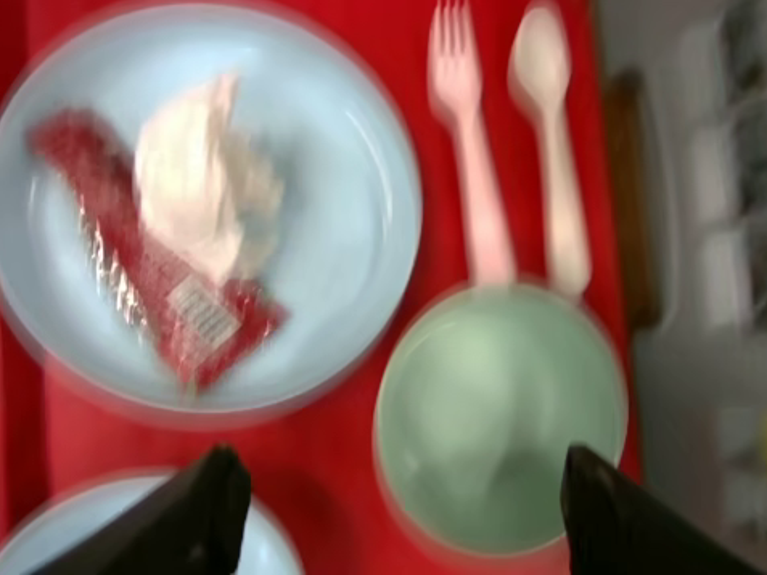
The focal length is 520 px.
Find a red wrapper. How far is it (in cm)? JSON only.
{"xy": [209, 323], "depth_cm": 23.8}
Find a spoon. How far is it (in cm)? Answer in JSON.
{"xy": [539, 61], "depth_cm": 29.2}
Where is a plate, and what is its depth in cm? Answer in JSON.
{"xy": [314, 110], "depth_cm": 26.2}
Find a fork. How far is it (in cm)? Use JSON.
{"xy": [454, 66], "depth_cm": 28.1}
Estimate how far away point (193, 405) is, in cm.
23.1
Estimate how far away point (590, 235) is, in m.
0.29
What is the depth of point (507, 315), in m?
0.26
